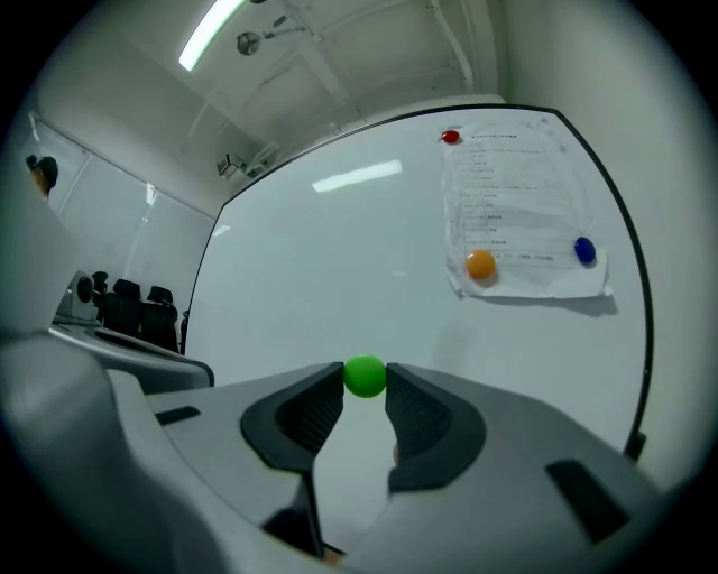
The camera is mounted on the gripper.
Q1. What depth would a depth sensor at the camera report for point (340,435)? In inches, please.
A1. About 6.6 inches.

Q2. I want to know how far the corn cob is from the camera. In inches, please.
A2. Not in view.

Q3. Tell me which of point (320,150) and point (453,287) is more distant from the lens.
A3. Point (320,150).

